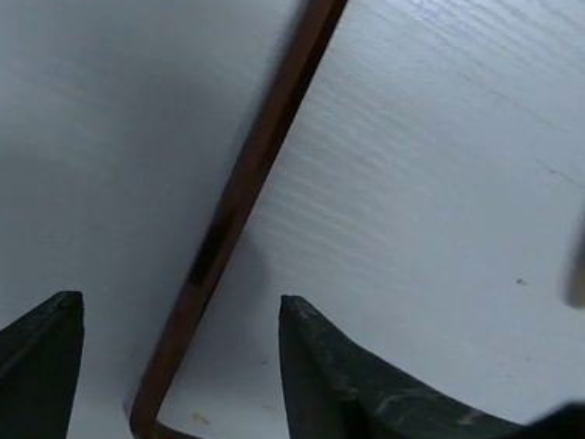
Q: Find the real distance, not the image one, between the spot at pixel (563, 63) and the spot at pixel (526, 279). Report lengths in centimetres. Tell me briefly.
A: The distance is about 5.7 cm.
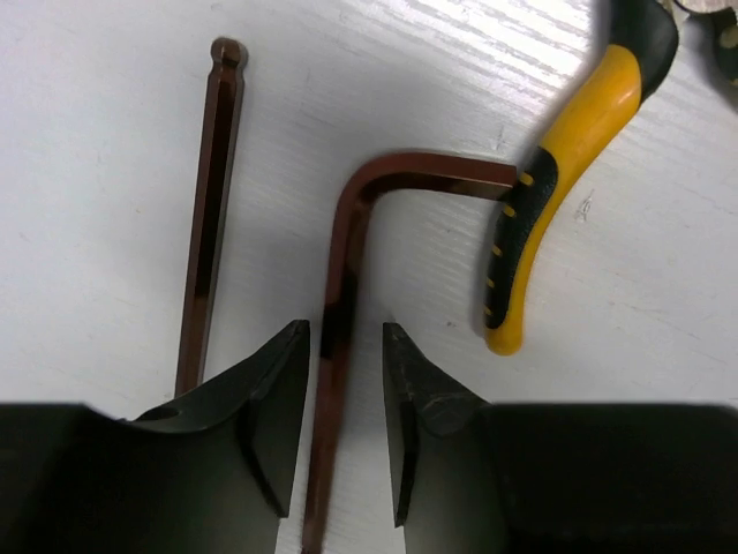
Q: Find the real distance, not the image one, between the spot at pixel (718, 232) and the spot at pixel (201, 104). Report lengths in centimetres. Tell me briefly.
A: The distance is about 15.1 cm.
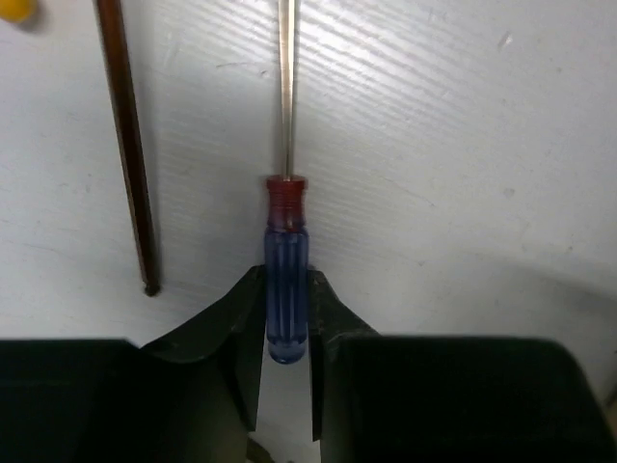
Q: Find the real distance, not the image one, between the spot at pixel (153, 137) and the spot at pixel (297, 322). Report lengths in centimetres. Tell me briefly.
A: The distance is about 8.5 cm.
